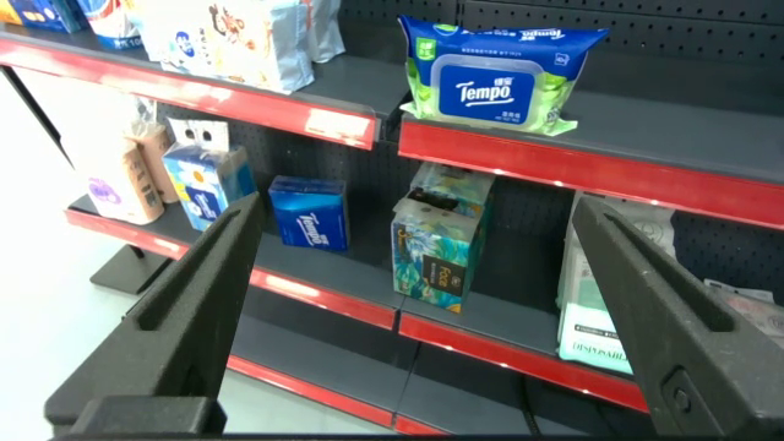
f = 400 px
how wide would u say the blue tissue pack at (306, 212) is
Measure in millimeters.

Just about 151 millimeters.

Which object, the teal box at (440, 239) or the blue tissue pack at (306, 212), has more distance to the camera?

My answer is the blue tissue pack.

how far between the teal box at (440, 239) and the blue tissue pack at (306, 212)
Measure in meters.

They're about 0.300 meters apart.

